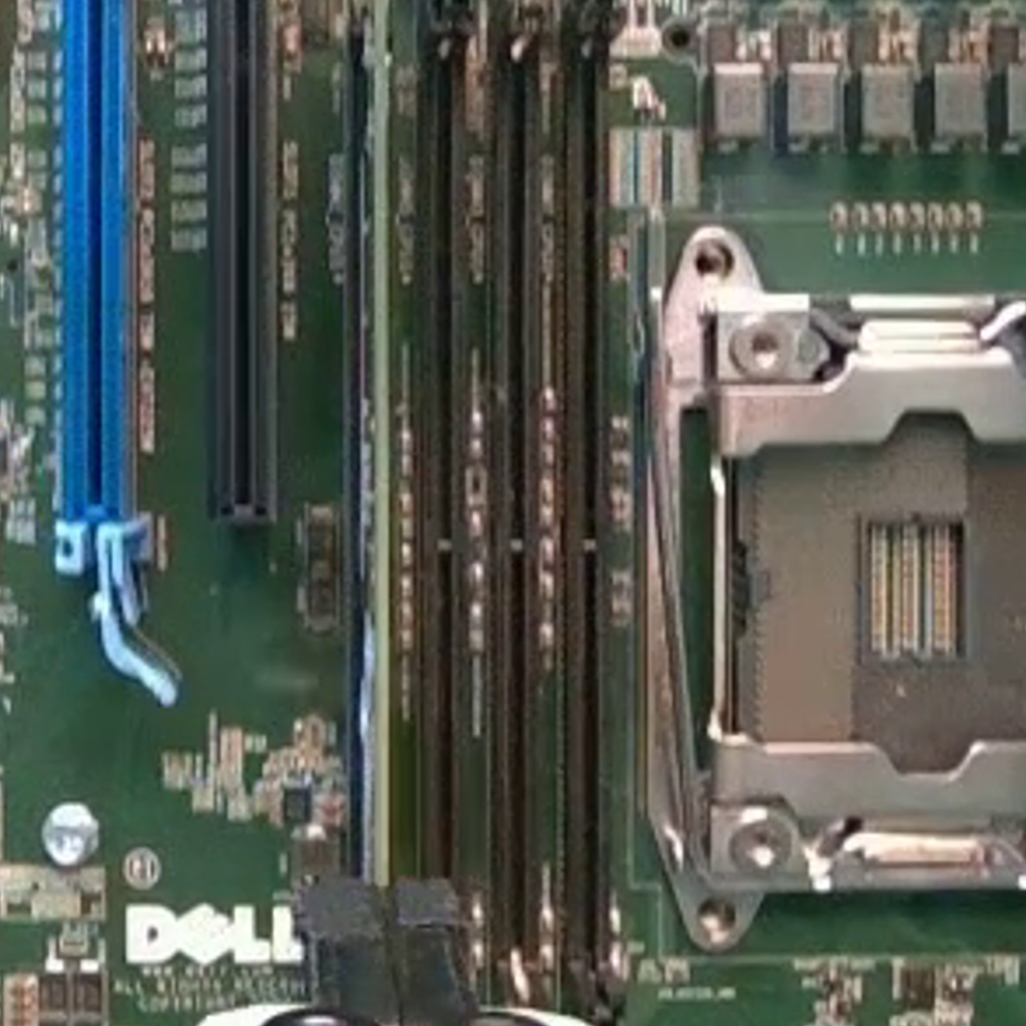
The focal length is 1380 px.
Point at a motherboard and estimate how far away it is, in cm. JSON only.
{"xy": [173, 274], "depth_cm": 20.1}
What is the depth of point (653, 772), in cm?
19.7
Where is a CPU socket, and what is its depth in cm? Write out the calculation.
Position in the image: (898, 537)
Opposite edges: (912, 300), (918, 892)
Apparent span = sqrt((918 - 912)**2 + (892 - 300)**2) = 592 px
True span ~ 8.4 cm
Distance = focal length * true span / apparent span = 1380 * 8.4 / 592 = 19.6 cm
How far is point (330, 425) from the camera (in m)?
0.200
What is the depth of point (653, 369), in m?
0.196
